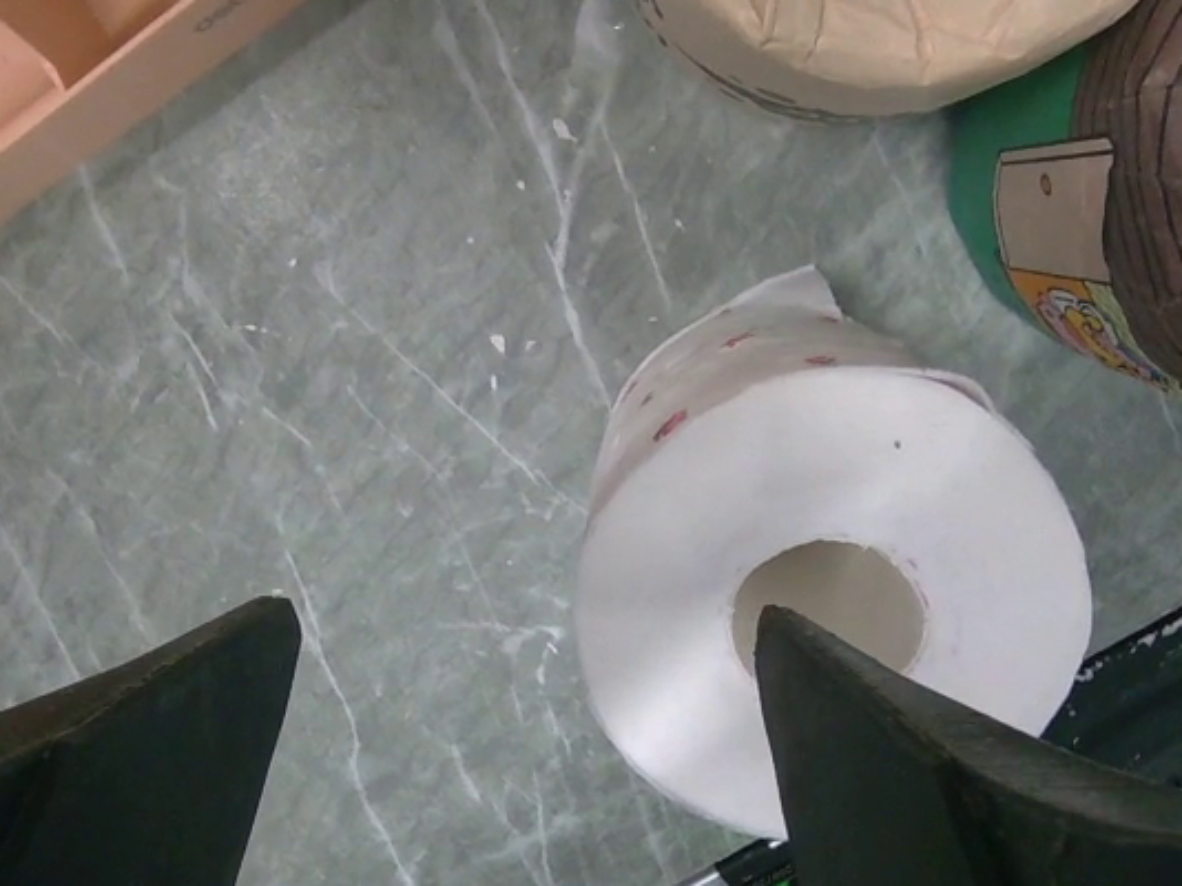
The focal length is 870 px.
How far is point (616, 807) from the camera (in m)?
0.34
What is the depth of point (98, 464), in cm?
31.3
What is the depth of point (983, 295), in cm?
26.3
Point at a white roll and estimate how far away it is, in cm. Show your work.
Position in the image: (813, 475)
Edges: (579, 638), (1033, 454)
Span in the image = √((1033 - 579)² + (638 - 454)²) = 490 px
Actual span ≈ 9.7 cm
Distance from the camera = focal length · actual span / span in the image = 870 · 9.7 / 490 = 17.2 cm
